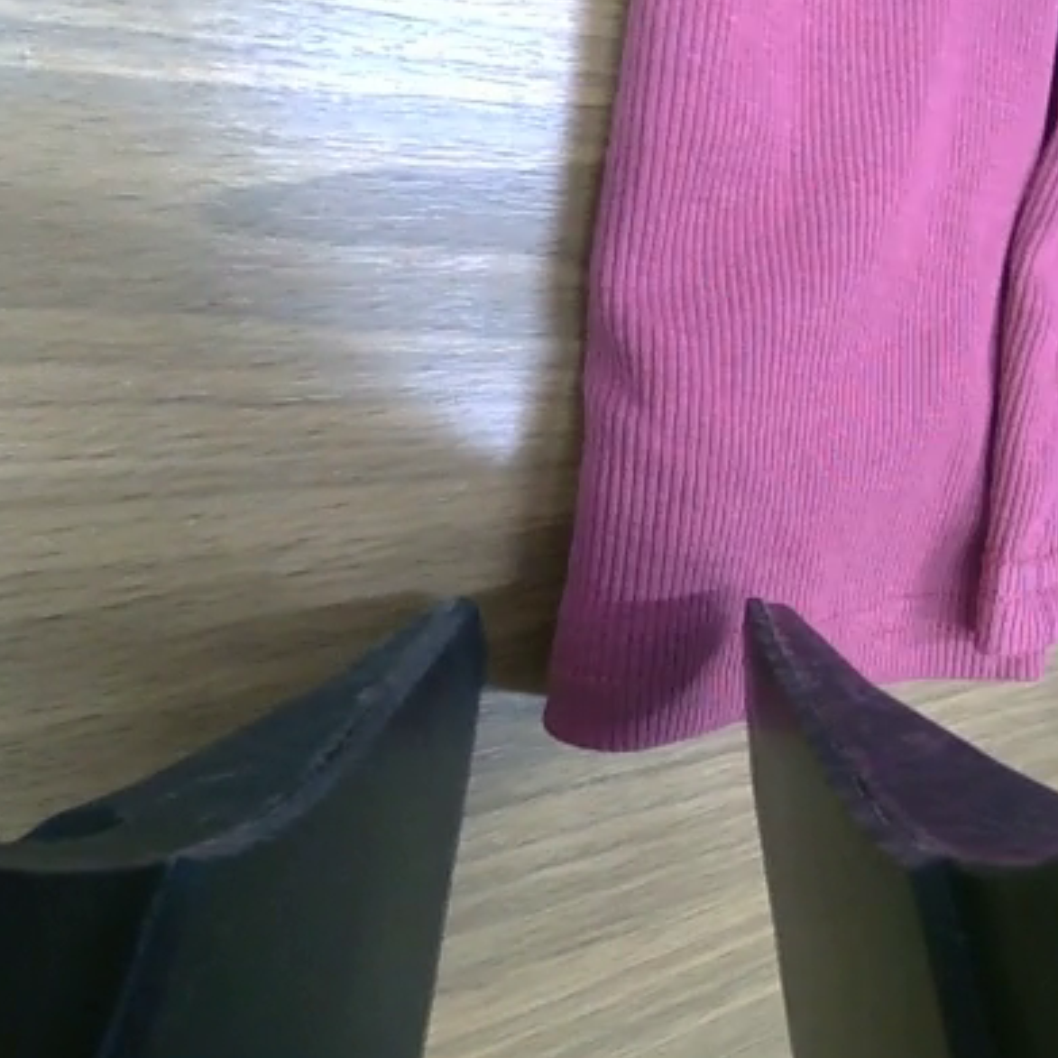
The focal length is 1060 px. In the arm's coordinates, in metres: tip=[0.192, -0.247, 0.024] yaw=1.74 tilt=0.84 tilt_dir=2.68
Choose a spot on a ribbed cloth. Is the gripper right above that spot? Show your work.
Ribbed cloth: pixel (978, 139)
Going straight down, the gripper lands at: (598, 616)
Error right in the picture ≈ 0.068 m
Error up in the picture ≈ 0.067 m
Picture right, in the arm's axes = (cos(yaw), sin(yaw)) = (cos(1.74), sin(1.74)) = (-0.168, 0.986)
Picture up, in the arm's axes = (-sin(yaw), cos(yaw)) = (-0.986, -0.168)
Move = error right × picture right + error up × picture up = 0.068 × (-0.168, 0.986) + 0.067 × (-0.986, -0.168) = (-0.077, 0.056) m
Goal = tip + move = (0.192, -0.247) + (-0.077, 0.056) = (0.115, -0.191) m
Length of the move = √((-0.077)² + 0.056²) = 0.095 m
Lined up (within 0.02 m)? 0.095 ≥ 0.02, so no
